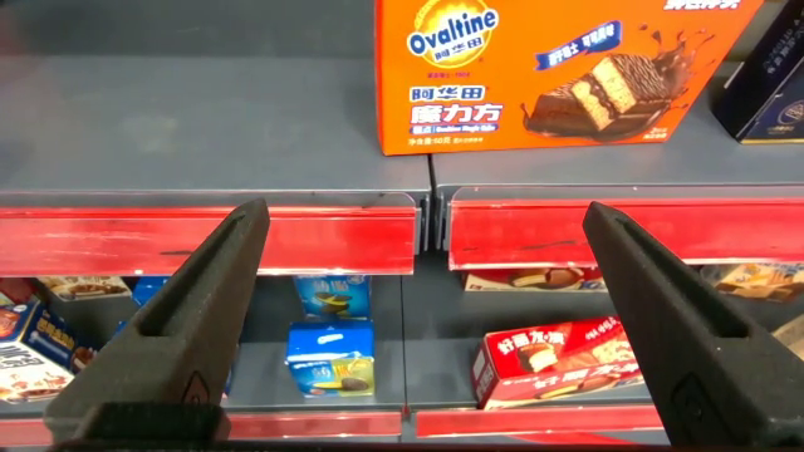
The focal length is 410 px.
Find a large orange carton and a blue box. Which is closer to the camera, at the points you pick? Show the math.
Large orange carton: pixel (540, 75), depth ≈ 20.7 cm
Blue box: pixel (329, 358), depth ≈ 44.8 cm
Depths: 20.7 < 44.8
Closer to the camera: large orange carton
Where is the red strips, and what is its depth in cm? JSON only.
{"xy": [314, 239], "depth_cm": 22.4}
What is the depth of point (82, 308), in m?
0.596
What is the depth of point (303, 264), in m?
0.231
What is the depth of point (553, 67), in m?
0.204
